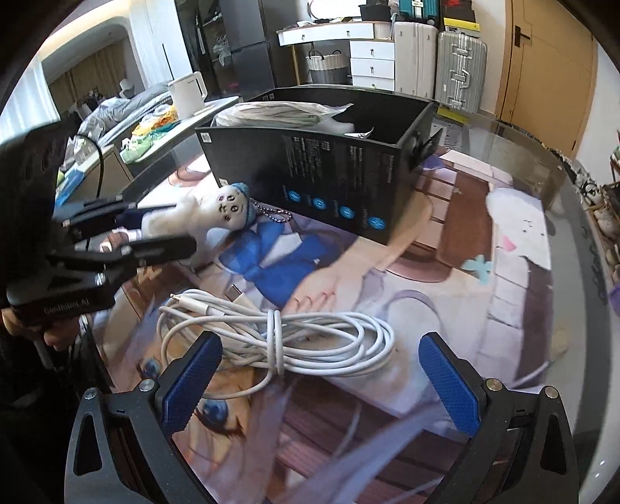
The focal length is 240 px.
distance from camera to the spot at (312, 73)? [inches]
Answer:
60.6
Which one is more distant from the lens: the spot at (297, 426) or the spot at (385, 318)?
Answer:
spot at (385, 318)
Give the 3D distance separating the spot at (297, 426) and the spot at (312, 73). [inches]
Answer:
89.4
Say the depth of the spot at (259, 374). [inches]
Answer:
4.7
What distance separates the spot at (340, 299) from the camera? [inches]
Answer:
5.6
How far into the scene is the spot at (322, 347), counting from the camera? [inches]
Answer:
4.9
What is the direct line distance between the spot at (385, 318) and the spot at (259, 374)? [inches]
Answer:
3.1
